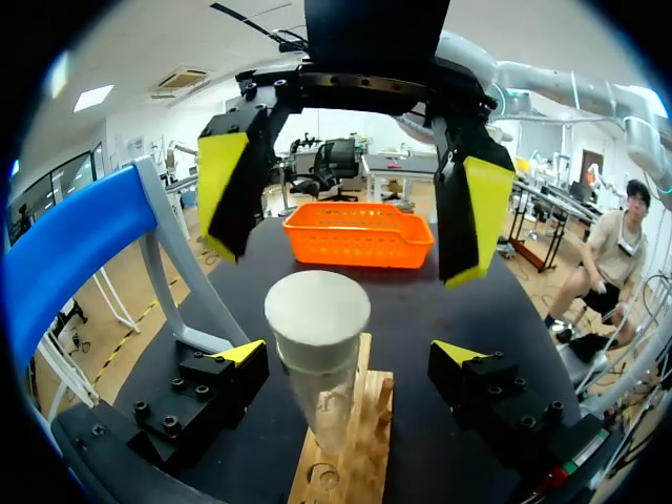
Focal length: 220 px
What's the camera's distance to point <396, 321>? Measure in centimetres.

Estimated at 32.5 cm.

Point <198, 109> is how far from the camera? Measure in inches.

The depth is 142.8 in.

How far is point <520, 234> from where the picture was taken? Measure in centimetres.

Maybe 242.1 cm.

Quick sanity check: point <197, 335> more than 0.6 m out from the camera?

no

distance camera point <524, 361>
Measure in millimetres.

Roughly 228 mm from the viewpoint.

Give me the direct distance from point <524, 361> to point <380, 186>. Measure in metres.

The distance is about 1.656 m.

